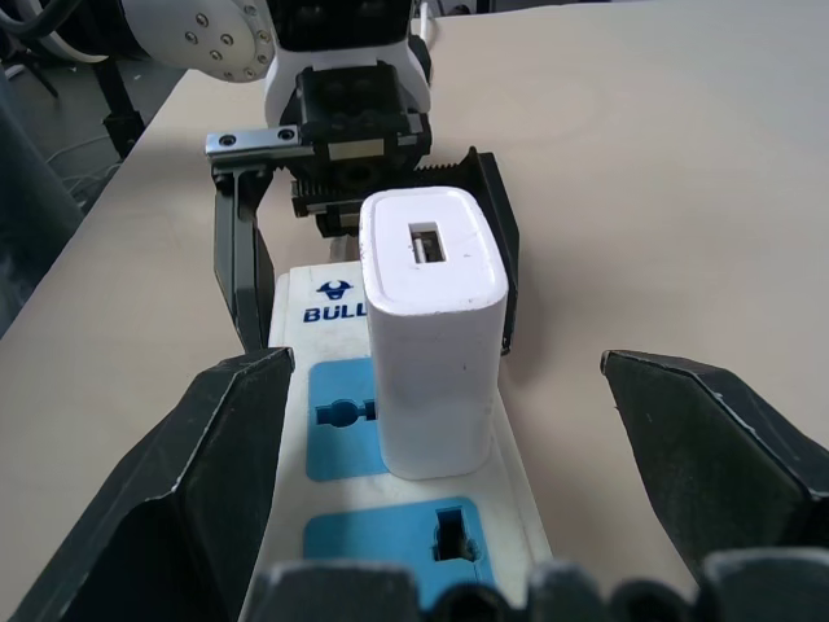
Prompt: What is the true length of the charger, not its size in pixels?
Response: 62 mm, roughly.

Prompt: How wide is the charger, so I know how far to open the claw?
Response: Something like 23 mm.

